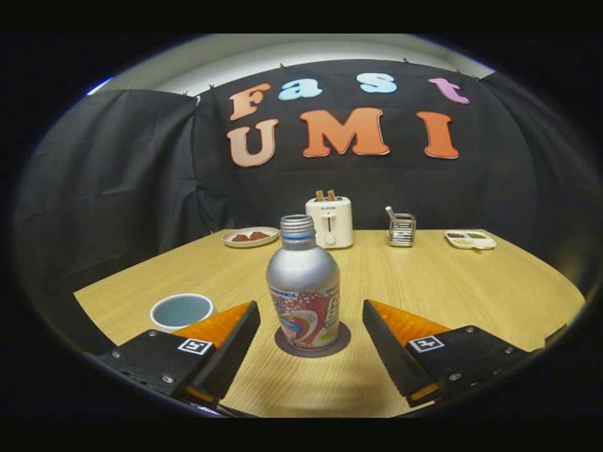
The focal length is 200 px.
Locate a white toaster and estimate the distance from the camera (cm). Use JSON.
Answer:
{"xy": [328, 221], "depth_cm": 62.4}

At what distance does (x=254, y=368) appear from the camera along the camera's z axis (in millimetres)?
177

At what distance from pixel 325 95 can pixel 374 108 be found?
0.260 meters

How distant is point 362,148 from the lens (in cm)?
81.8

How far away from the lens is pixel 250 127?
1.000m

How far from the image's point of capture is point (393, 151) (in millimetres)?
768

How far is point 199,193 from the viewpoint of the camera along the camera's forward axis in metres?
1.143

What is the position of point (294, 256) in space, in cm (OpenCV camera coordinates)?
(-0.6, 3.1, 17.6)

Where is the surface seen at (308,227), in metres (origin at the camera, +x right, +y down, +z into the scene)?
(0.006, 0.002, 0.175)

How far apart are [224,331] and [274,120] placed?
1118mm

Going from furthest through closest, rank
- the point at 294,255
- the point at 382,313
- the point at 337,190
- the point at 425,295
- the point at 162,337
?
the point at 337,190 > the point at 425,295 > the point at 294,255 > the point at 382,313 > the point at 162,337

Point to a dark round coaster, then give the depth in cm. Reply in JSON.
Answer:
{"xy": [336, 347], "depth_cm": 21.2}

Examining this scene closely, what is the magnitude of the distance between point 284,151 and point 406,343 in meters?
1.026

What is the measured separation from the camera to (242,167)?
1.070 meters

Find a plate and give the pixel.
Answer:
(249, 237)

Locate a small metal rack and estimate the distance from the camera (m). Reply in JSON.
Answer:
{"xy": [401, 228], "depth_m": 0.576}

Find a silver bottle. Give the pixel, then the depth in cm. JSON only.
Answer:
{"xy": [303, 289], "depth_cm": 16.7}

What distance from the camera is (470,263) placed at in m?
0.372

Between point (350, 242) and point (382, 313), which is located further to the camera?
point (350, 242)

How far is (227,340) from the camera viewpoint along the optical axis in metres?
0.085

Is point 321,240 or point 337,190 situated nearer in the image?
point 321,240

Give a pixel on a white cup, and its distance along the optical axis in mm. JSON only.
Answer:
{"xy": [181, 311], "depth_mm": 186}

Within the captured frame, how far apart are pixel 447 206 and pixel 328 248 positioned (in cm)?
59.9
